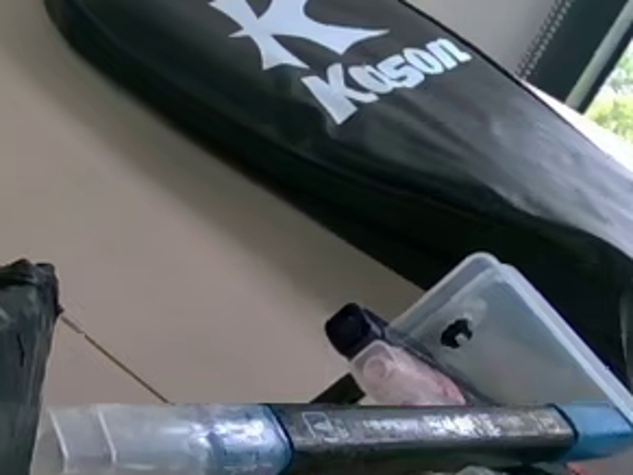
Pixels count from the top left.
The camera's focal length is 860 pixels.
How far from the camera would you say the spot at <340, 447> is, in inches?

5.1in.

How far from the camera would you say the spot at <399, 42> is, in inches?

15.7in.

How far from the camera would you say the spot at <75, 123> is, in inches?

12.6in.

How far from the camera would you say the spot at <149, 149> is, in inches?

12.7in.

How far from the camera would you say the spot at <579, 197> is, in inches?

12.9in.

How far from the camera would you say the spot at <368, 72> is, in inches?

13.9in.

